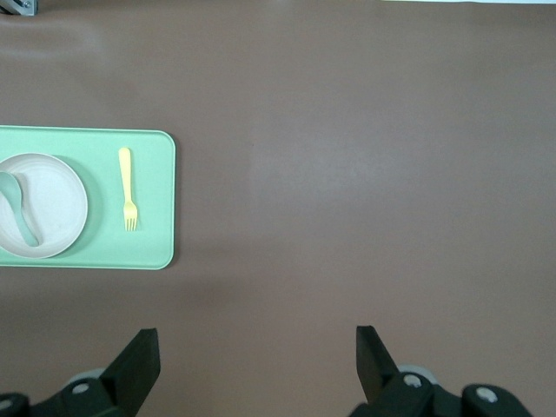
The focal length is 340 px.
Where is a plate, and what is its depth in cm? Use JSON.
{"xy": [55, 195], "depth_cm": 63.4}
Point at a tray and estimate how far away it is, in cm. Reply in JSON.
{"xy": [105, 245], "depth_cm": 64.3}
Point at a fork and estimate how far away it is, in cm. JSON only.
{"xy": [130, 208], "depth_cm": 64.0}
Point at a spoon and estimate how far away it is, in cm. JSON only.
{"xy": [10, 188], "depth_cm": 61.6}
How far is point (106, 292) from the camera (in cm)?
64.9
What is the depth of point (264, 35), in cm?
63.9
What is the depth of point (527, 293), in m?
0.669
